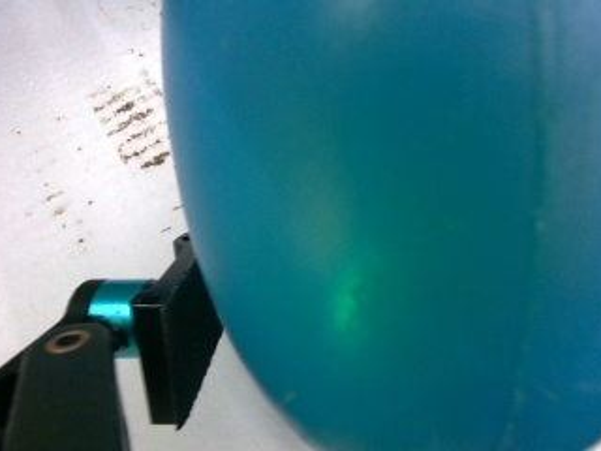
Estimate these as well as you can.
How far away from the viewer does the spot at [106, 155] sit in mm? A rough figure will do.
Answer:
Roughly 226 millimeters
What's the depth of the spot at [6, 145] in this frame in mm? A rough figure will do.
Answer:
Roughly 230 millimeters
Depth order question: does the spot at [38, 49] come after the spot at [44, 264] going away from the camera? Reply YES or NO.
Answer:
YES
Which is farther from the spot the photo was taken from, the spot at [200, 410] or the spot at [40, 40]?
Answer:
The spot at [40, 40]
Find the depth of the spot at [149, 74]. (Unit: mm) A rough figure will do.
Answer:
Roughly 256 millimeters
